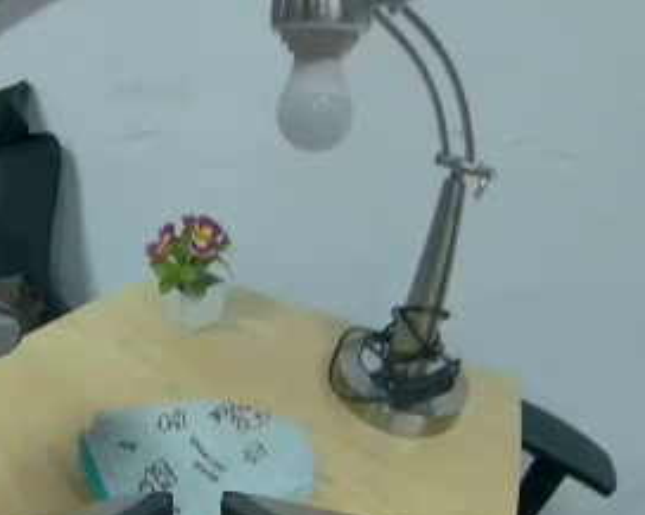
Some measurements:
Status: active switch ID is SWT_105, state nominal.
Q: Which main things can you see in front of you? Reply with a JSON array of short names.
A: ["desk lamp", "light bulb", "black cable", "potted flowers", "pale blue printed item", "wooden table", "white wall", "dark chair"]
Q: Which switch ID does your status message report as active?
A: The active switch ID is SWT_105.
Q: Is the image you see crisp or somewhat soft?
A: Somewhat soft and slightly blurry
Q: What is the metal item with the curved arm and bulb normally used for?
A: It is a lamp, normally used to light up a desk or work area.
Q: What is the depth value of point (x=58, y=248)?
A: approximately 37.5 inches
